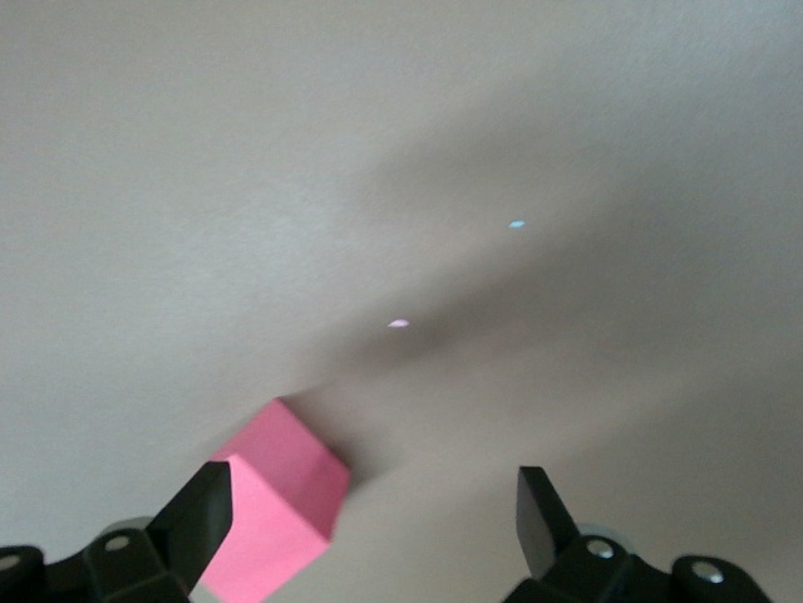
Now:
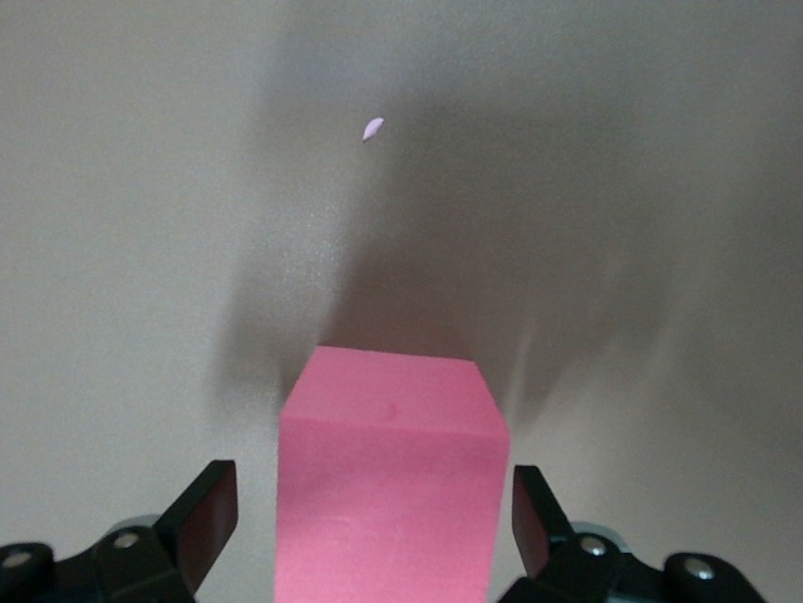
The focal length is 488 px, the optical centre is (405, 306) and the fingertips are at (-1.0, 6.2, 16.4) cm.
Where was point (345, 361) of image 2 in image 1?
[282, 425]
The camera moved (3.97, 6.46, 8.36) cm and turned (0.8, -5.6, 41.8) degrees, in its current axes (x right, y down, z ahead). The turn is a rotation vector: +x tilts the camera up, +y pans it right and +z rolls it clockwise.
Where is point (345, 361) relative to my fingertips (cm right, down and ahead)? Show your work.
In image 1: (282, 425)
Lens distortion: small
Corrected for the turn = (282, 425) rotated by (-0.8, 5.6, -41.8) degrees = (439, 465)
Shift in y = 465 - 361 = 104 px
Pixels from centre = 465 - 306 = 159 px
Depth = (focal length * move down - pixels from centre * move ahead) / shift = (488 * 6.46 - 159 * 8.36) / 104 = (3152.48 - 1329.24) / 104 = 1823.24 / 104 = 17.5 cm
Right of the camera = (x - centre x) * depth / focal length = (345 - 405) * 17.5 / 488 = -2.2 cm
Down from the camera = (y - centre y) * depth / focal length = (361 - 306) * 17.5 / 488 = 2.0 cm
From the fingertips = (right, down, depth) - fingertips = (-2.2, 2.0, 17.5) - (-1.0, 6.2, 16.4) = (-1.2, -4.2, 1.1) cm
Between the fingers? no
